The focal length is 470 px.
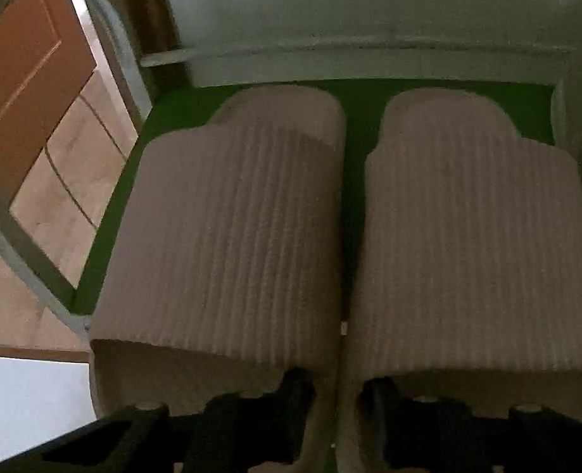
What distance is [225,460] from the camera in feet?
0.224

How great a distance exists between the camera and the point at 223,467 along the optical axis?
66mm

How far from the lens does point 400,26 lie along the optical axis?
1.012 feet

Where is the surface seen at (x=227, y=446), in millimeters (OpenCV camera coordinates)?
(-11, 35, 72)

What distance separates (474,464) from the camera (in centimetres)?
6.2

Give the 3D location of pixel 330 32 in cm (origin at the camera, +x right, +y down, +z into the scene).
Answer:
(2.7, -15.3, 32.4)

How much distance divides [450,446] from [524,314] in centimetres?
5.9

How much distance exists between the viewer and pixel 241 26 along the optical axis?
13.18 inches

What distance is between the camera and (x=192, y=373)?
0.136 meters

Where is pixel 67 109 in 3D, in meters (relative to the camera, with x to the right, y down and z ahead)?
(-0.681, -0.385, 1.250)

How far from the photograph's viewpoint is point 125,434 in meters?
0.078

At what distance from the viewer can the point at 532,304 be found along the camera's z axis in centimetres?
11.2

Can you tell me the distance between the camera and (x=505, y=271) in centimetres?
11.7
